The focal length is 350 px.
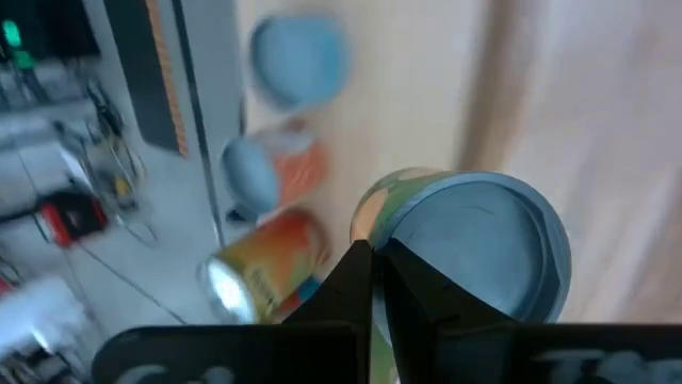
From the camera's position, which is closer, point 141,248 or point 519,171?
point 519,171

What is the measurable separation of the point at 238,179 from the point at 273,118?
0.206ft

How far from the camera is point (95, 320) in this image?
413.3 centimetres

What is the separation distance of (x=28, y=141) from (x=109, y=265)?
1583 millimetres

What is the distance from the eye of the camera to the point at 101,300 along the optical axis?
3820 millimetres

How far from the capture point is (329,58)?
0.233 m

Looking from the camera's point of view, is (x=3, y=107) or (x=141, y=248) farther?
(x=141, y=248)

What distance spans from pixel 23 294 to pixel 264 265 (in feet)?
15.073

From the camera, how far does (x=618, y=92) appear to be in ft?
0.661

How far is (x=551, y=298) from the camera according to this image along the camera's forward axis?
11.3 centimetres

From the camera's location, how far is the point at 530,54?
0.716ft

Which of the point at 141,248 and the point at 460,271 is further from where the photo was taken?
the point at 141,248

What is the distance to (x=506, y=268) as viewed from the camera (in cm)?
11.8

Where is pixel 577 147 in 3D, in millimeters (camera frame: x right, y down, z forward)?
(153, -32, 224)

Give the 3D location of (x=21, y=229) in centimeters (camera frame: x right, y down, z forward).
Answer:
(-291.4, 30.4, 308.5)

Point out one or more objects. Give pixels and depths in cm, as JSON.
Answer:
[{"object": "pale-blue-topped can", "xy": [299, 56], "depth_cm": 22.8}]

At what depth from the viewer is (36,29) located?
1847mm

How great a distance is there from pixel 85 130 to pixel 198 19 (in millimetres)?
1688
